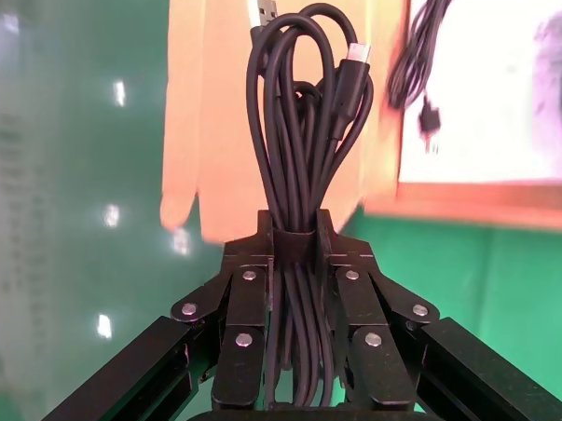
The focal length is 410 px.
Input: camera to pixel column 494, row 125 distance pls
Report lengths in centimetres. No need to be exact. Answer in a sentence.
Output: The camera sees pixel column 494, row 125 at a depth of 28 cm.
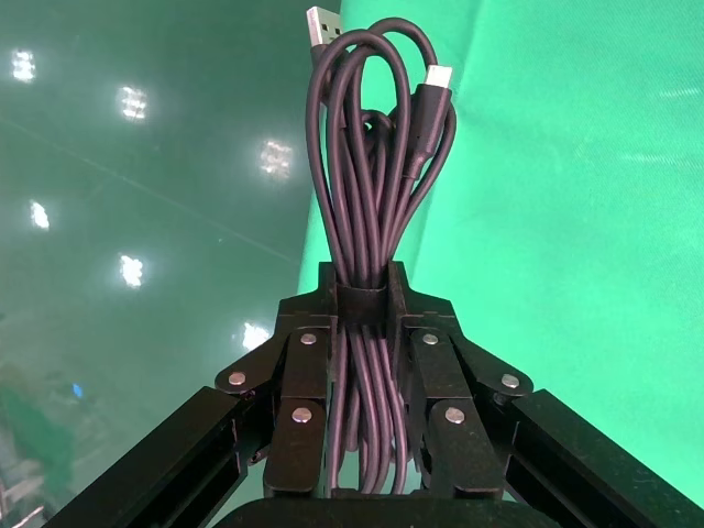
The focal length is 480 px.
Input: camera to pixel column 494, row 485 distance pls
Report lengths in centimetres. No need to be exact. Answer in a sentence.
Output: The camera sees pixel column 494, row 485 at a depth of 8 cm.
